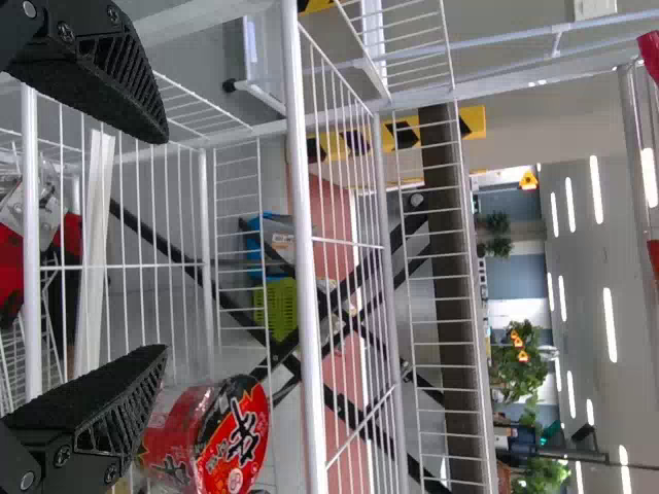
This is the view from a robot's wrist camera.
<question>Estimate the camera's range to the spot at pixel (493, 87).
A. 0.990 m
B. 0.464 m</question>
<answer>B. 0.464 m</answer>
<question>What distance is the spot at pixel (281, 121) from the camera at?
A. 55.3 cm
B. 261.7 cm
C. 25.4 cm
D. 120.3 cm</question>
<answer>A. 55.3 cm</answer>
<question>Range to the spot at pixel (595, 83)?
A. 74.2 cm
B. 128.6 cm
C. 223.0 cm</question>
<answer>B. 128.6 cm</answer>
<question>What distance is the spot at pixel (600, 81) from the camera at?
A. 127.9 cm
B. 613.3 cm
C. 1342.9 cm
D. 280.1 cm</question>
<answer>A. 127.9 cm</answer>
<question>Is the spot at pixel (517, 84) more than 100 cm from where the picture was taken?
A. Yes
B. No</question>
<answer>B. No</answer>
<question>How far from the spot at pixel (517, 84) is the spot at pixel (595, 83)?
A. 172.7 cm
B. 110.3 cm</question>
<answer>B. 110.3 cm</answer>
